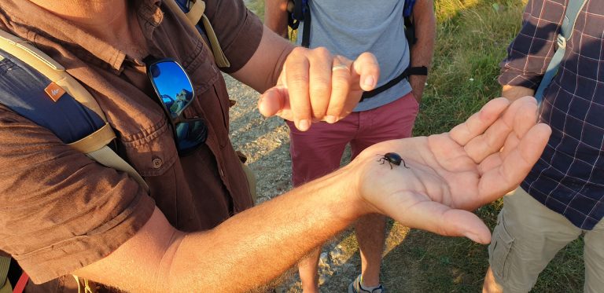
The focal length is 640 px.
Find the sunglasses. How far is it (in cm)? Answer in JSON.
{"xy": [177, 103], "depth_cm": 88.4}
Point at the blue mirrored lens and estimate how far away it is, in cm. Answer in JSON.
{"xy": [171, 86], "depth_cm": 87.7}
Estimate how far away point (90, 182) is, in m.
0.774
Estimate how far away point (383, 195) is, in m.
0.821
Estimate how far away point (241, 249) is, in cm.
86.3
